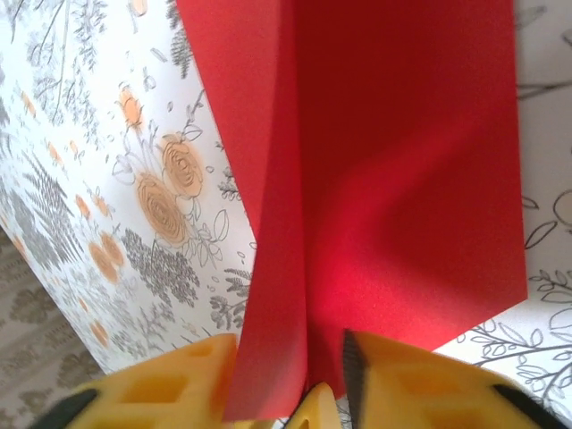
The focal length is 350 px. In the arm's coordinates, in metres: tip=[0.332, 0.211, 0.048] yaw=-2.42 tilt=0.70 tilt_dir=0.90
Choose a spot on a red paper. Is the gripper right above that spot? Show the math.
Red paper: pixel (366, 116)
Where the gripper would land: (293, 347)
Offset right in the picture ≈ -0.003 m
Offset up in the picture ≈ 0.054 m
Picture right, in the arm's axes = (cos(yaw), sin(yaw)) = (cos(-2.42), sin(-2.42)) = (-0.751, -0.661)
Picture up, in the arm's axes = (-sin(yaw), cos(yaw)) = (0.661, -0.751)
Move = offset right · picture right + offset up · picture up = -0.003 · (-0.751, -0.661) + 0.054 · (0.661, -0.751) = (0.038, -0.039) m
Target = tip + move = (0.332, 0.211) + (0.038, -0.039) = (0.370, 0.172) m
Distance to move = √(0.038² + (-0.039)²) = 0.054 m
Lined up (within 0.02 m)? 0.054 ≥ 0.02, so no
